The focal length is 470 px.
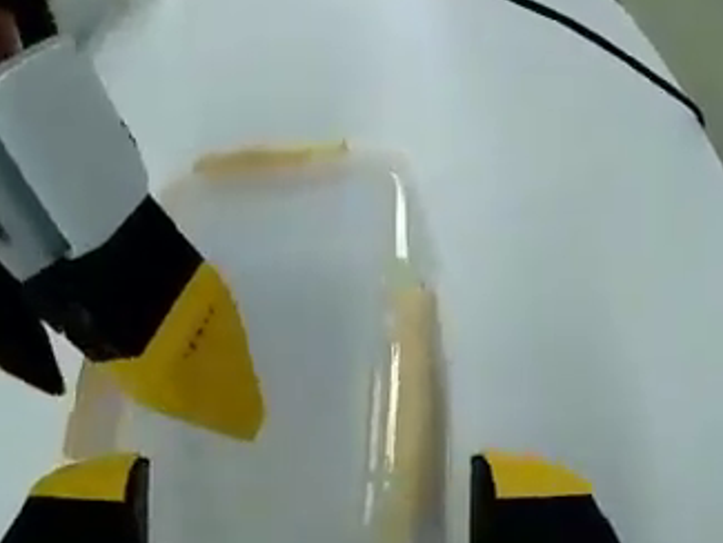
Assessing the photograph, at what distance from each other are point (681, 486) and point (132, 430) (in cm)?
25.8

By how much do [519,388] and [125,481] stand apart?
0.498ft

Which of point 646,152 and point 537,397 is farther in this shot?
point 646,152

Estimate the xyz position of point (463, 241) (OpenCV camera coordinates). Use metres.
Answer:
(0.048, -0.014, 0.219)

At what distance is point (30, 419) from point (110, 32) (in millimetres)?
453

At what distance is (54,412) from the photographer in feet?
0.76

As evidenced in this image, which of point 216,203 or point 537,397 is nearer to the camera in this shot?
point 537,397

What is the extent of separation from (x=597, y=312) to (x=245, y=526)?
7.01 inches

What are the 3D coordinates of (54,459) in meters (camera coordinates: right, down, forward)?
(-0.176, 0.114, 0.217)

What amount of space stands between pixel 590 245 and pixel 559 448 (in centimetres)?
9.2

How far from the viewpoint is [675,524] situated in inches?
5.40

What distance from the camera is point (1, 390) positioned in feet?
0.82

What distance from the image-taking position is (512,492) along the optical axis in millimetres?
89

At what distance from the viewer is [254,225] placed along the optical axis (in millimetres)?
254

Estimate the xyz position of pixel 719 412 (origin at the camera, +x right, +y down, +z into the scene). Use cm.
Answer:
(15.2, 6.2, 15.0)

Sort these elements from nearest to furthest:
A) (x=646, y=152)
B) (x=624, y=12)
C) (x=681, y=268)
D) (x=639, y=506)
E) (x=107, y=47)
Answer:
1. (x=639, y=506)
2. (x=681, y=268)
3. (x=646, y=152)
4. (x=624, y=12)
5. (x=107, y=47)

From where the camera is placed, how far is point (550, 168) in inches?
8.81

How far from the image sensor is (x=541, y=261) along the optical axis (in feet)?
0.67

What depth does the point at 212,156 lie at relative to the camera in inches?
11.47

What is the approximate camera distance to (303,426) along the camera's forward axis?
197 millimetres

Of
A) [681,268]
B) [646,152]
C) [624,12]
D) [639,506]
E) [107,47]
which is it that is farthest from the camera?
[107,47]

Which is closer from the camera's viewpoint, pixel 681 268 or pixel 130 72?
pixel 681 268

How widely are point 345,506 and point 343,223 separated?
0.448ft
